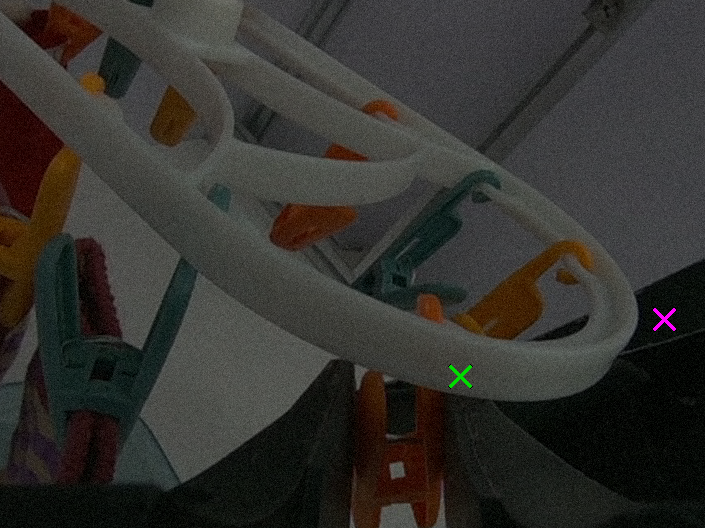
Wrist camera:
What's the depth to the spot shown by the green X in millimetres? I'd estimate 111 mm.
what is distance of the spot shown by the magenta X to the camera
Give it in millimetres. It's about 173 mm away.
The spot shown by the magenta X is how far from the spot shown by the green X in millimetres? Close to 93 mm.
